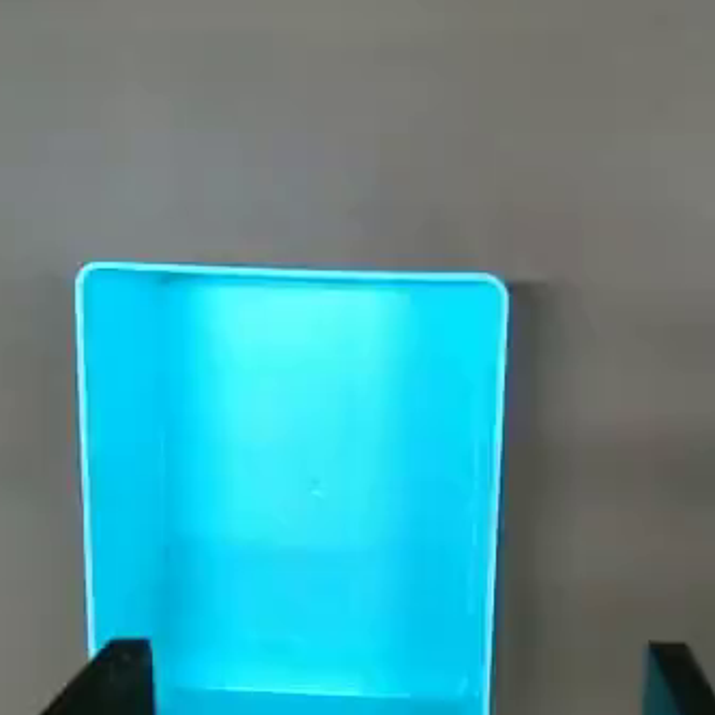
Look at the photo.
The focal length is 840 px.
How far must the jaws travel forward to reach the level of the blue tray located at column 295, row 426? -> 16.5 inches
does the gripper need to shift right to line up with the blue tray
Return a boolean. -> false
